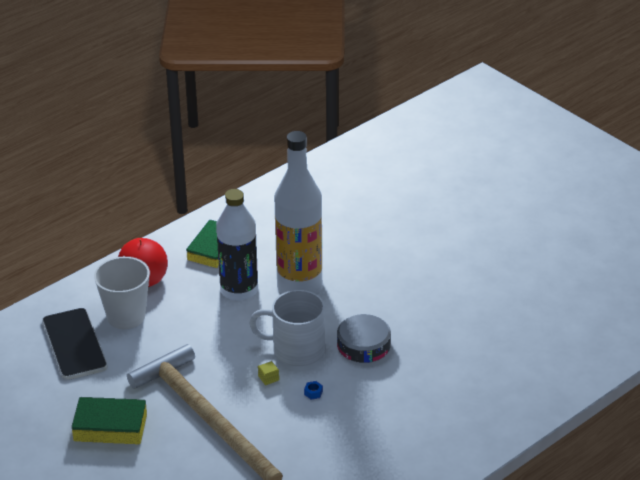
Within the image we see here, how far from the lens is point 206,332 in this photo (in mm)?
2731

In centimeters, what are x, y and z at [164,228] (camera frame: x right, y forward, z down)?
(-26.9, 294.2, -2.0)

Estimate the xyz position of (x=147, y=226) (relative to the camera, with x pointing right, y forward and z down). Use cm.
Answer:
(-43.2, 426.5, -3.4)

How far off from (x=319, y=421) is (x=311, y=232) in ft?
1.044

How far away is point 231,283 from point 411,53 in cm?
223.2

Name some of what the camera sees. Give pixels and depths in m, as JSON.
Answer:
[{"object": "cube", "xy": [268, 373], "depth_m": 2.620}, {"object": "can", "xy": [363, 338], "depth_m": 2.664}]

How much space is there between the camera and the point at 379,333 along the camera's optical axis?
2673mm

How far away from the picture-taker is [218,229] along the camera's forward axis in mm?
2720

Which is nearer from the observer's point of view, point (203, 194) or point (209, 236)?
point (209, 236)

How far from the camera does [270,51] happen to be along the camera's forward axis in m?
4.042

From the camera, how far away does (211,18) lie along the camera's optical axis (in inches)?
163.81

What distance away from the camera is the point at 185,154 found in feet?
14.778

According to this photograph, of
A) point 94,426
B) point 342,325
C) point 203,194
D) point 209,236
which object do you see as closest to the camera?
point 94,426

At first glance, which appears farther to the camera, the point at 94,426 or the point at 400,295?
the point at 400,295

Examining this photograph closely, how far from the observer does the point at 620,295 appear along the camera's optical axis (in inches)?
109.96

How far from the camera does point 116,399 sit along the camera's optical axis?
8.424ft

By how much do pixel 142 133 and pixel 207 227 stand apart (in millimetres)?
1723

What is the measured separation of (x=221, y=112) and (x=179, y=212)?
0.459 m
